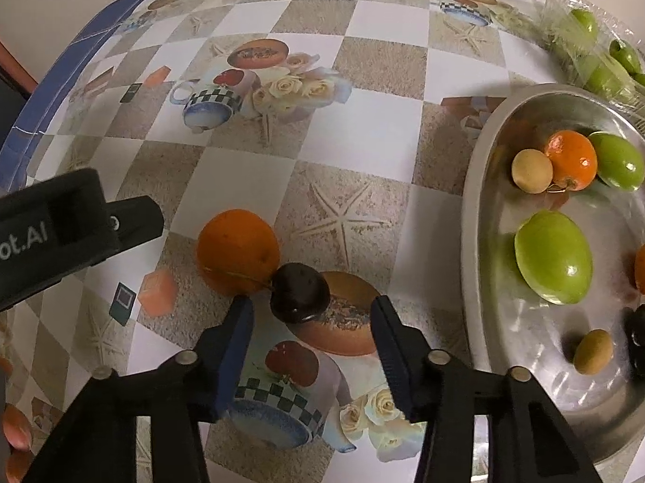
pick left or right: which way must the green fruit at <553, 256> move to be horizontally centred in the image?
[a] left
[b] right
[a]
Which horizontal direction in the frame leads the dark round fruit at <300, 294> to the green fruit at <553, 256>?
[a] left
[b] right
[b]
Given the orange at <237, 254>, is the green fruit at <553, 256> left or right of it in the image?
[a] left
[b] right
[b]
Is the dark round fruit at <300, 294> over 1 cm wide?
[a] Yes
[b] No
[a]
